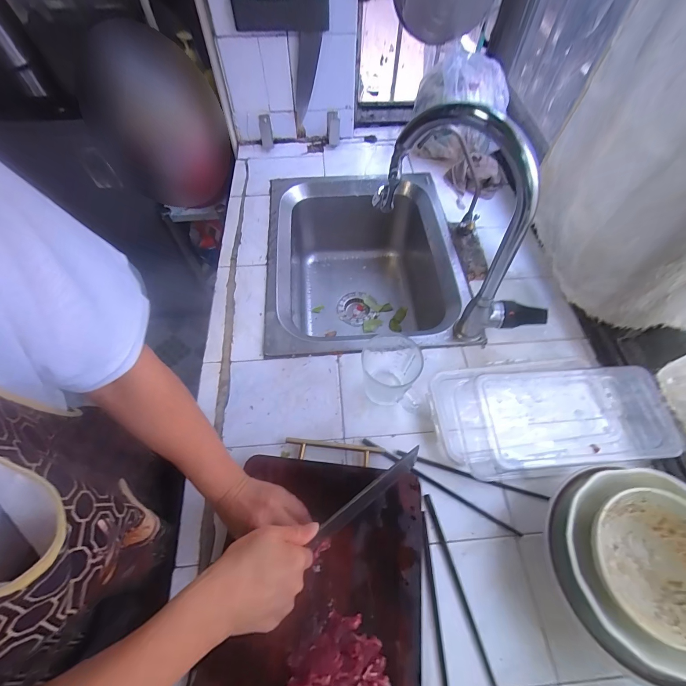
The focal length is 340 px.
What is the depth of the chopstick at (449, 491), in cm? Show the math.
Opposite edges: (362, 439), (522, 536)
Physical size ≈ 26.9 cm
Size in the image = √((522 - 362)² + (536 - 439)²) = 187 px
Depth = focal length × physical size / size in the image = 340 × 26.9 / 187 = 48.9 cm
